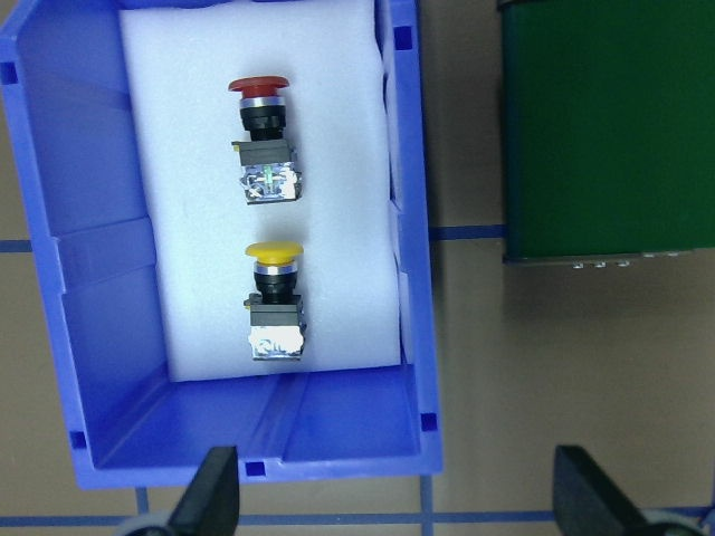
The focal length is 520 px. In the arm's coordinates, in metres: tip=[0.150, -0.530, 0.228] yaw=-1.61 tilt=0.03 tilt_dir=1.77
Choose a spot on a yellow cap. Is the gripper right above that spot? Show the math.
Yellow cap: pixel (274, 254)
Going straight down, the gripper lands at: (389, 315)
Error right in the image ≈ -0.075 m
Error up in the image ≈ 0.047 m
Image right, in the arm's axes = (cos(yaw), sin(yaw)) = (cos(-1.61), sin(-1.61)) = (-0.039, -0.999)
Image up, in the arm's axes = (-sin(yaw), cos(yaw)) = (0.999, -0.039)
Move = error right × image right + error up × image up = -0.075 × (-0.039, -0.999) + 0.047 × (0.999, -0.039) = (0.050, 0.073) m
Goal = tip + move = (0.150, -0.530) + (0.050, 0.073) = (0.200, -0.457) m
Distance to move = √(0.050² + 0.073²) = 0.088 m
Lined up (within 0.02 m)? 0.088 ≥ 0.02, so no
